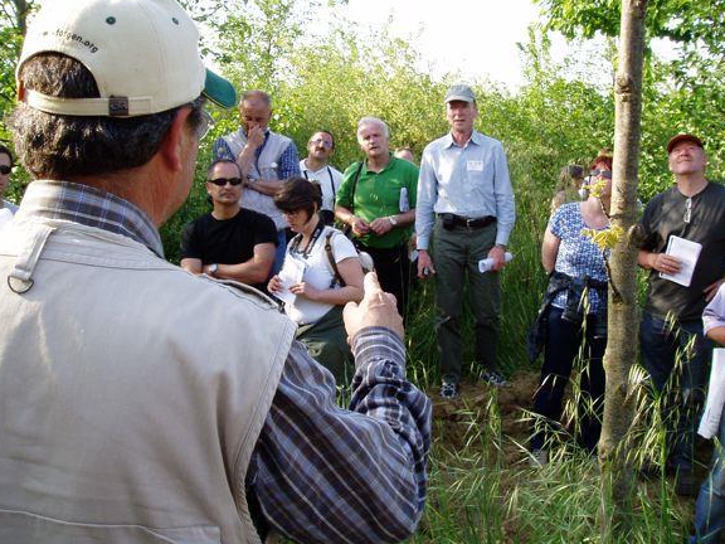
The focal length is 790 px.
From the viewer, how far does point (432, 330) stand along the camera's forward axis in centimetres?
672

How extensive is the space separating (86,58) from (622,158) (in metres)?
1.75

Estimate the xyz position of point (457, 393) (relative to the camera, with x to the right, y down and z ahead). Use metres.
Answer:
(0.74, 0.95, 6.19)

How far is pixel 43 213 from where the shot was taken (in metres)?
1.30

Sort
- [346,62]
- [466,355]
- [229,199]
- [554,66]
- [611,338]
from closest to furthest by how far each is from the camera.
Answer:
[611,338] → [229,199] → [466,355] → [554,66] → [346,62]

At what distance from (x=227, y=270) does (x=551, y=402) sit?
2.42 metres

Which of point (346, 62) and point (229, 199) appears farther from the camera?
point (346, 62)

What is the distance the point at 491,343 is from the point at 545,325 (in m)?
0.77

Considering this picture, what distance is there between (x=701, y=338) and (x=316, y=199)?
2635 mm

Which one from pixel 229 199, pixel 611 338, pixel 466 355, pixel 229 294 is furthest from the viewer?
pixel 466 355

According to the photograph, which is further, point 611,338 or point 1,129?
point 1,129

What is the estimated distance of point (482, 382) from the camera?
6.27 metres

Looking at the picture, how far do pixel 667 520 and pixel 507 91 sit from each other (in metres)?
11.4

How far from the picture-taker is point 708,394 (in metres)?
4.25

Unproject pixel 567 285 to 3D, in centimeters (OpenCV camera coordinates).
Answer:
(139, 9, 539)

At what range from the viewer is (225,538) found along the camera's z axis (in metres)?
1.20

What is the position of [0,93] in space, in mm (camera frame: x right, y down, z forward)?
(-3261, -1605, 7161)

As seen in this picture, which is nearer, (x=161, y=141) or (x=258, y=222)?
(x=161, y=141)

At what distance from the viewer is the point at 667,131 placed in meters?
6.64

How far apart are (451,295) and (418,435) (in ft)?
16.0

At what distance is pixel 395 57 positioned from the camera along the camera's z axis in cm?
1366

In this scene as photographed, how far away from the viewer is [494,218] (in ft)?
20.5

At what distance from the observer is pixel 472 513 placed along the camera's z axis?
2.88 m
